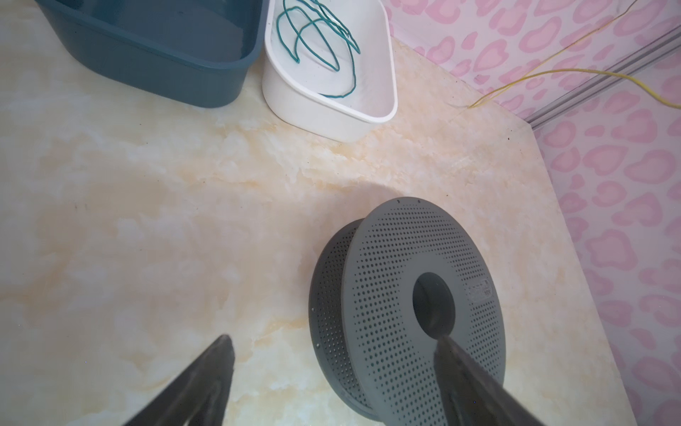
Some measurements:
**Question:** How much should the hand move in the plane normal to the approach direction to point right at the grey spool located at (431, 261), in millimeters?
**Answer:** 101 mm to the right / 57 mm down

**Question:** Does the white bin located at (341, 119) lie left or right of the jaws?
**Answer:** Right

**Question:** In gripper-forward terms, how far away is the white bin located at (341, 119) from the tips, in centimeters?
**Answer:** 21.7 cm

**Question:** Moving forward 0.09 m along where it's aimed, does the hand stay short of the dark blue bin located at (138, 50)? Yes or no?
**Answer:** Yes

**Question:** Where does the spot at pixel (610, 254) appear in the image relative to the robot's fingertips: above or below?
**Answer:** Above

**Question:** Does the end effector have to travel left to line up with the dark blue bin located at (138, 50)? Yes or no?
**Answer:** Yes

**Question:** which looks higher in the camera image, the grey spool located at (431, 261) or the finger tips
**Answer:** The grey spool located at (431, 261)

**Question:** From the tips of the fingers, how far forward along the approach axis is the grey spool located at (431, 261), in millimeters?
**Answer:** 127 mm

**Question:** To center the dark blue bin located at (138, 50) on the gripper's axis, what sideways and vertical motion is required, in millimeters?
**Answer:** 139 mm to the left / 109 mm up

